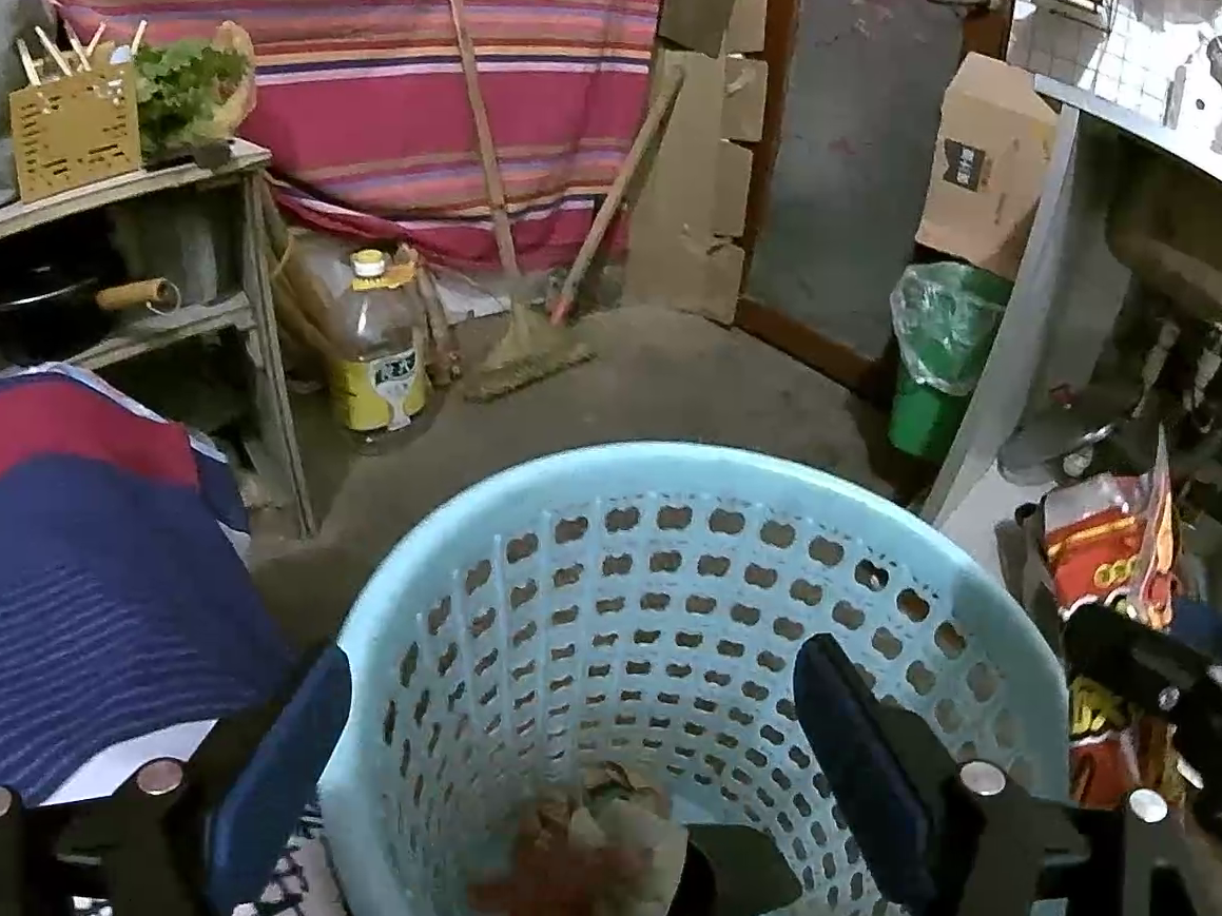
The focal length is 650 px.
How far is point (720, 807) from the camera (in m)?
0.355
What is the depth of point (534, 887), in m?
0.280
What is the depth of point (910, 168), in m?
1.121
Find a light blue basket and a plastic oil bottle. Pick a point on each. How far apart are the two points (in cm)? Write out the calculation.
Light blue basket: at (623, 602), depth: about 29.4 cm
Plastic oil bottle: at (377, 377), depth: about 100.5 cm
Difference in the image plane: about 39.4 cm
Depth difference = 100.5 - 29.4 = 71.1 cm
Distance = sqrt(difference in the image plane^2 + depth difference^2) = sqrt(39.4^2 + 71.1^2) = 81.3 cm
